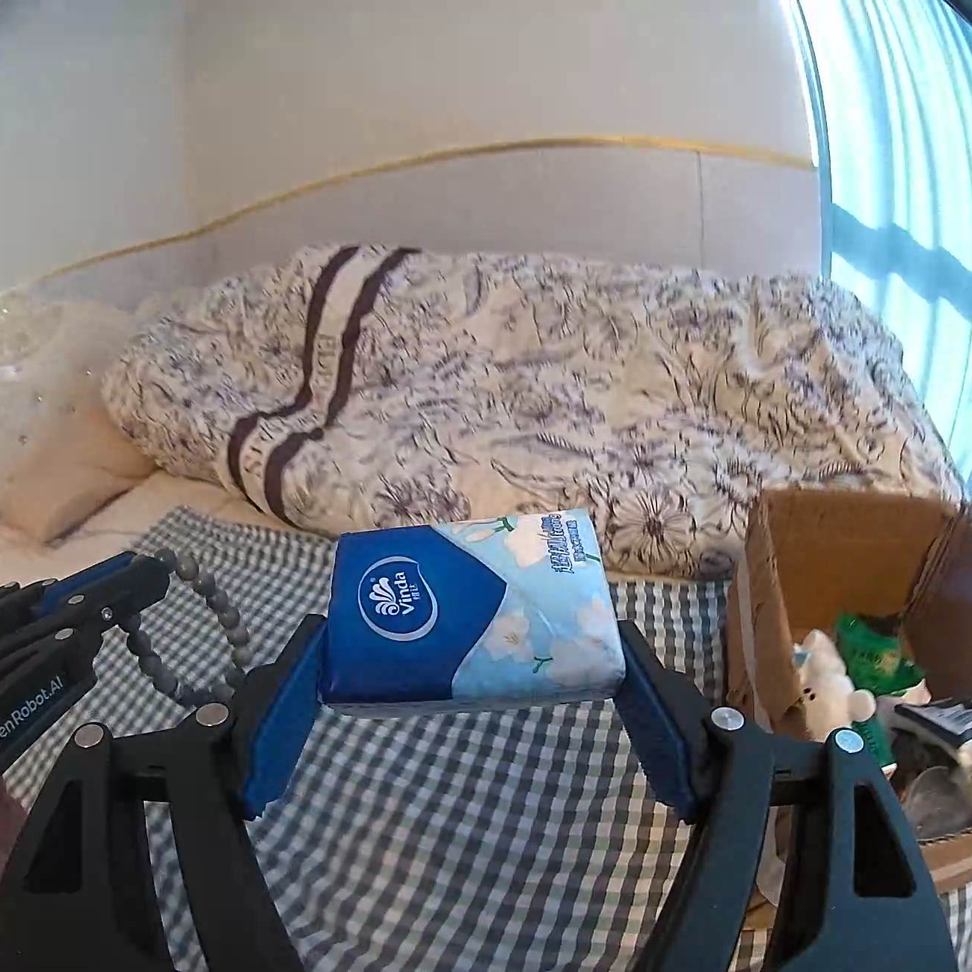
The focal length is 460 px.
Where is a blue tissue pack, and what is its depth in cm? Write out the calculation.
Location: (469, 615)
Opposite edges: (327, 628), (611, 602)
Size in the image = sqrt((611 - 327)^2 + (628 - 602)^2) = 285 px
Actual size ≈ 7.0 cm
Distance from the camera = focal length * actual size / size in the image = 460 * 7.0 / 285 = 11.3 cm
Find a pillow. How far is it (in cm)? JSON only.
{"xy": [82, 463], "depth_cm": 72.0}
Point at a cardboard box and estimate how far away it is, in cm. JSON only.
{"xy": [822, 552], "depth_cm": 29.3}
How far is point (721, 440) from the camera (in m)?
0.469
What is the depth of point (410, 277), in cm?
78.8
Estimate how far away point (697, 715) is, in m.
0.074
